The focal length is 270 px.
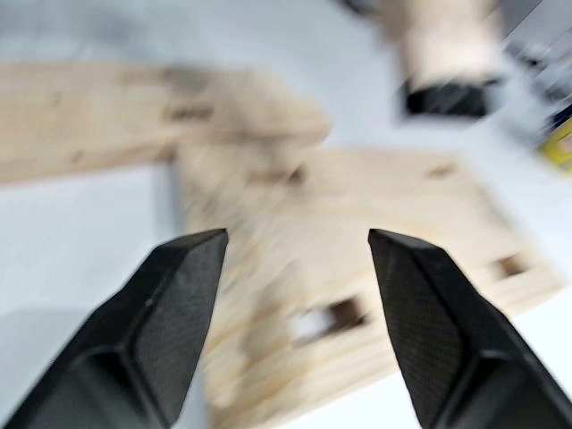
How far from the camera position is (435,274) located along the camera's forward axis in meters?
0.063

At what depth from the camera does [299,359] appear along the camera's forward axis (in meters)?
0.111

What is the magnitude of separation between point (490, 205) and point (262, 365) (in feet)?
0.722

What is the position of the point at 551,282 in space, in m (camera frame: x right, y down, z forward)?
(0.187, 0.041, 0.193)

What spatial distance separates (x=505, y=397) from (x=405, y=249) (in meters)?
0.036

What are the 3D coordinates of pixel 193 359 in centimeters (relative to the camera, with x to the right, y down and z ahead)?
(-2.7, 3.7, 7.5)

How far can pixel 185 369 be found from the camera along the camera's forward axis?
0.070m

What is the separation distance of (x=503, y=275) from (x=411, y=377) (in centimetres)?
15.6

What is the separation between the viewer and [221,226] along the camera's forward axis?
0.437 feet

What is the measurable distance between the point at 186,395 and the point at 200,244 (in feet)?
0.131

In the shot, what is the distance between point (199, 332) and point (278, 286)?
51 mm

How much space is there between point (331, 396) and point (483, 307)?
0.076 m

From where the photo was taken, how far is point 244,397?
10.1 cm

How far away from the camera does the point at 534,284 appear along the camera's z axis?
0.611ft

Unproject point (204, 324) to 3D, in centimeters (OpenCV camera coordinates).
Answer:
(-2.6, 3.0, 8.2)

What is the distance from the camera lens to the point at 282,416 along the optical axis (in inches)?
3.99

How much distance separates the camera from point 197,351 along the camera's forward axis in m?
0.077

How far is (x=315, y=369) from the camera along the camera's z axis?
0.111 meters
